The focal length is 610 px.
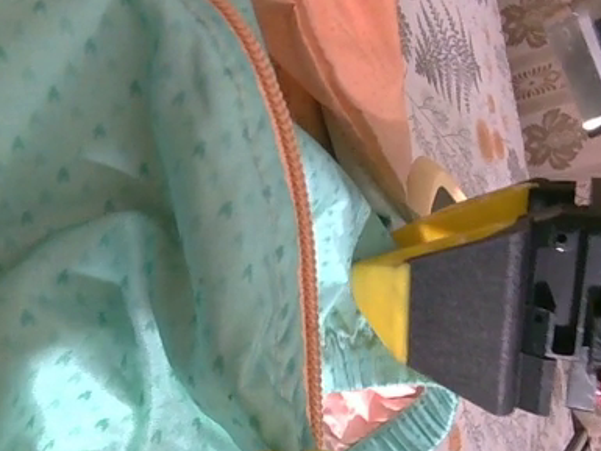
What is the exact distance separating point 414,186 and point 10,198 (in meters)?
0.272

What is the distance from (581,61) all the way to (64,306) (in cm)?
15.5

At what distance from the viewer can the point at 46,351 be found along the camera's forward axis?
11.4 centimetres

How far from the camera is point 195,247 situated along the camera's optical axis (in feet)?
0.357

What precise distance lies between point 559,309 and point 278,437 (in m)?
0.123

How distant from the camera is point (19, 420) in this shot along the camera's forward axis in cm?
11.1

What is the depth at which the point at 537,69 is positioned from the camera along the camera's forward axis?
70.0cm

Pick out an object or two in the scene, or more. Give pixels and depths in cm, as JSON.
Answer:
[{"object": "orange zipper tape", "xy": [298, 203], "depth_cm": 10.9}, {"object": "jacket", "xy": [17, 280], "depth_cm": 11.3}]

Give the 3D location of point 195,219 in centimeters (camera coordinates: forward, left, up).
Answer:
(10.9, 1.9, 0.1)

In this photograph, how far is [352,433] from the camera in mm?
228

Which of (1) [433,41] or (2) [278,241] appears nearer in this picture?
(2) [278,241]

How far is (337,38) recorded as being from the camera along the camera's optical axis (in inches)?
12.25

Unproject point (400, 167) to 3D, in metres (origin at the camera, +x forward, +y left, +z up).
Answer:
(0.325, -0.052, 0.030)

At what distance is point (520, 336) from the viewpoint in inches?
7.19

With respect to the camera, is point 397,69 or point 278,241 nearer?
point 278,241

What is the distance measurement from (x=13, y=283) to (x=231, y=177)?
0.046 m

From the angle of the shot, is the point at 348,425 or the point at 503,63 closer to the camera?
the point at 348,425

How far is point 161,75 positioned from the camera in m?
0.117
